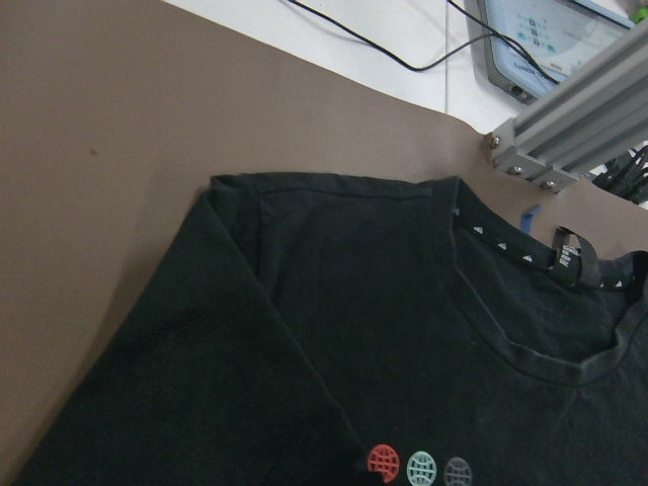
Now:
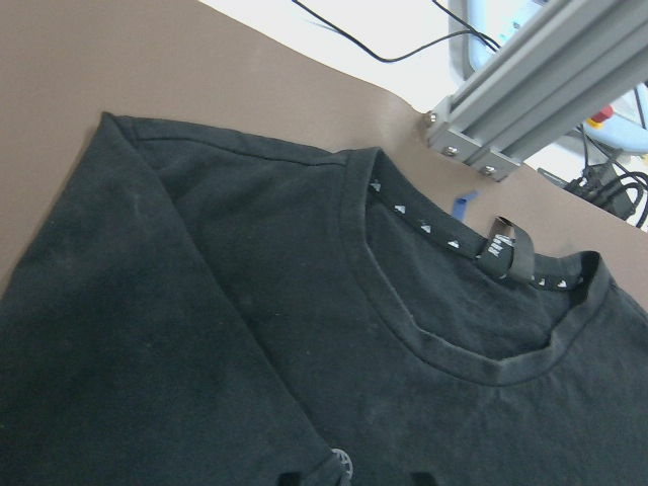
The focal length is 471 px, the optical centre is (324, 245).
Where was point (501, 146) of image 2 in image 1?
[563, 164]
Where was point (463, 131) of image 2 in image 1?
[528, 153]
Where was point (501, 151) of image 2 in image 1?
[562, 168]
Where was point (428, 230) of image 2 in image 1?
[504, 247]
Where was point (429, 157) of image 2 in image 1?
[495, 177]
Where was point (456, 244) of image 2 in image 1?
[529, 258]
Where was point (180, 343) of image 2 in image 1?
[325, 379]
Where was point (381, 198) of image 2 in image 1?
[461, 222]
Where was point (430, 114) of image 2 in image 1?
[493, 137]
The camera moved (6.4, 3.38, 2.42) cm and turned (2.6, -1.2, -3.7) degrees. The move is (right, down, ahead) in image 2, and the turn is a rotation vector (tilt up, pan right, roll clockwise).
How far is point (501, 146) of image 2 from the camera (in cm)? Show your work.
In image 1: (563, 164)
Lens distortion: small
With the camera's turn undone = (563, 164) rotated by (-2.6, 1.2, 3.7) degrees = (578, 201)
Disparity in x = 578 - 501 = 77 px
Pixels from centre = 578 - 324 = 254 px
Depth = (focal length * move right - pixels from centre * move ahead) / disparity = (471 * 6.4 - 254 * 2.42) / 77 = (3014.4 - 614.68) / 77 = 2399.72 / 77 = 31.2 cm
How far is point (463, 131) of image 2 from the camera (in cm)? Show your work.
In image 1: (528, 153)
Lens distortion: small
With the camera's turn undone = (528, 153) rotated by (-2.6, 1.2, 3.7) degrees = (543, 188)
Disparity in x = 543 - 463 = 80 px
Pixels from centre = 543 - 324 = 219 px
Depth = (focal length * move right - pixels from centre * move ahead) / disparity = (471 * 6.4 - 219 * 2.42) / 80 = (3014.4 - 529.98) / 80 = 2484.42 / 80 = 31.1 cm
